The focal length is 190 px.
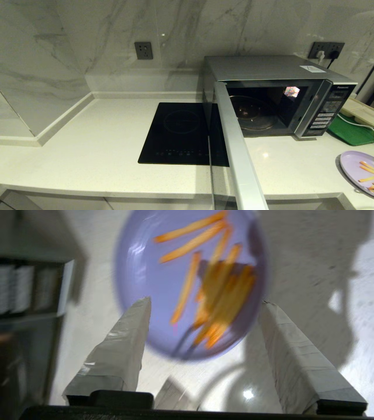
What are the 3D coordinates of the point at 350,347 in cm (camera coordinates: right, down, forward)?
(14.6, 2.9, 16.7)

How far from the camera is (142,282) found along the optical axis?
0.238m

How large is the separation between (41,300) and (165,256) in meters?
0.200

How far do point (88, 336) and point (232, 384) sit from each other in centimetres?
23.9

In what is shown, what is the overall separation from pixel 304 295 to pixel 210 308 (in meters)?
0.092

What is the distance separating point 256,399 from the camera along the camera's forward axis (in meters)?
0.206

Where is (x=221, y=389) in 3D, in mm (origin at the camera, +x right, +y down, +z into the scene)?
(39, 86, 219)

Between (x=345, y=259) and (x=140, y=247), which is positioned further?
(x=140, y=247)

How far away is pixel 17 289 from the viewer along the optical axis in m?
0.237

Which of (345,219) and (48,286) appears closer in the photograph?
(345,219)

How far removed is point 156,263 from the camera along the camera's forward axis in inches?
9.04

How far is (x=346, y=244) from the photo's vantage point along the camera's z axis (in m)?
0.156

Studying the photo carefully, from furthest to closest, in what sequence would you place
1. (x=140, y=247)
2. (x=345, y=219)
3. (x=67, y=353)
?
(x=67, y=353)
(x=140, y=247)
(x=345, y=219)

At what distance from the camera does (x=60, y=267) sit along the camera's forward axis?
0.280 m

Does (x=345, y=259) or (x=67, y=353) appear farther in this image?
(x=67, y=353)

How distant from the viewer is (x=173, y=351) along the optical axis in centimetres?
23.0

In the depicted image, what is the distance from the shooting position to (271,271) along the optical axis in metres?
0.185

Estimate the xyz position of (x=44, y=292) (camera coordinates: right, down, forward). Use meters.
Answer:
(-0.210, -0.034, 0.270)

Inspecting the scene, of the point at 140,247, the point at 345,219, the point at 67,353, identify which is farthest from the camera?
the point at 67,353

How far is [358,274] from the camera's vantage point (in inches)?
6.16

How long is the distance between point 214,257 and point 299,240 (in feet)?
0.263

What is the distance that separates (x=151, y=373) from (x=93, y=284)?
0.155 meters

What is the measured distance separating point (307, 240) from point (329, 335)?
89 millimetres
